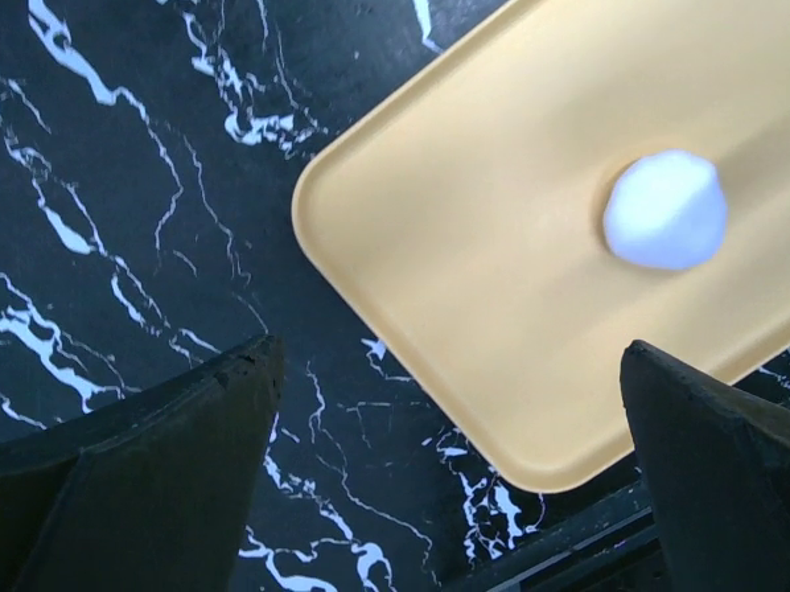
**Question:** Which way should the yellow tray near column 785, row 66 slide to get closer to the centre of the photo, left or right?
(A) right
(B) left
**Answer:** B

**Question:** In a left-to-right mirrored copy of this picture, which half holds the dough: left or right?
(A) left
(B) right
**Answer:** A

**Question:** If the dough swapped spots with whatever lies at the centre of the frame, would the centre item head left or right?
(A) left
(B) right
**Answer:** B

